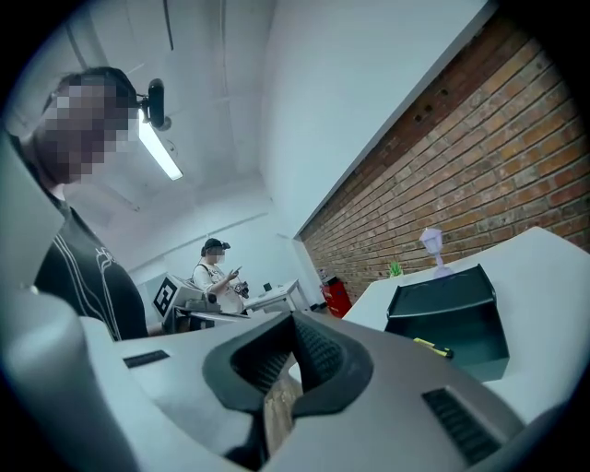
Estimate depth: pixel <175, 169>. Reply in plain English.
Roughly 4.6 feet.

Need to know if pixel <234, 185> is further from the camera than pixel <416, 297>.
yes

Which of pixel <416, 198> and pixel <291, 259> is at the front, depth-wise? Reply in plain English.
Pixel <416, 198> is closer to the camera.

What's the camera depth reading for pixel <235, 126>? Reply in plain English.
I'd estimate 5.2 feet.

